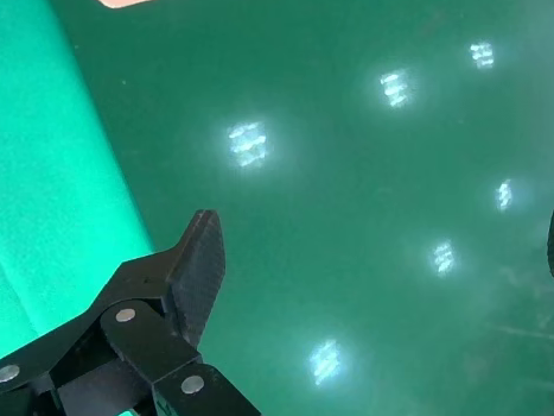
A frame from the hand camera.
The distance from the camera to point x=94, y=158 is 17.4 inches.
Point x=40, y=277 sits 16.4 inches from the camera.
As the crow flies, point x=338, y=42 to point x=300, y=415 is 16.8 inches.
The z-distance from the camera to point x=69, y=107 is 16.9 inches.
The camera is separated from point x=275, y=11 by 21.3 inches.
